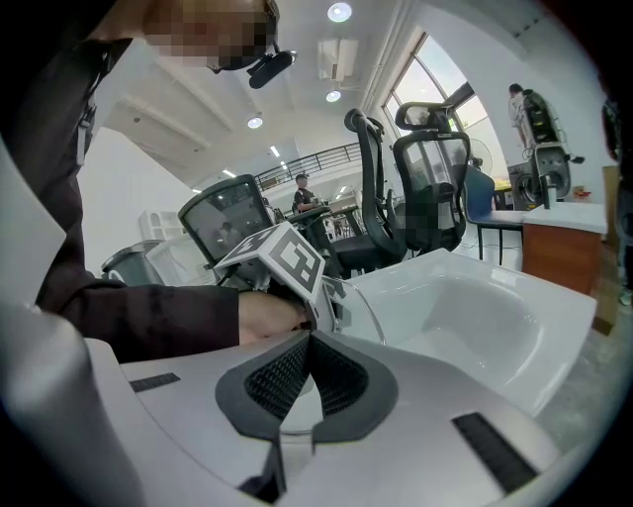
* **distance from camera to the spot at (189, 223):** 0.63 m
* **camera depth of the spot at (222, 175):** 4.73 m
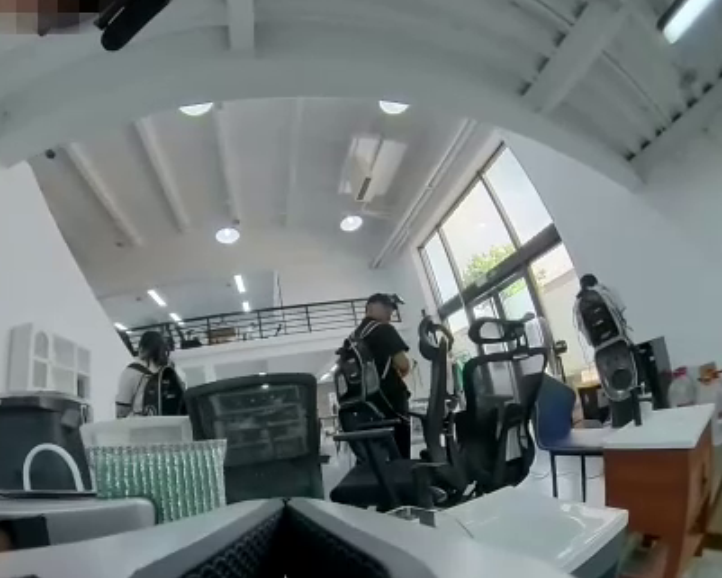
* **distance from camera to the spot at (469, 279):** 5.75 m
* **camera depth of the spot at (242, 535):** 0.05 m
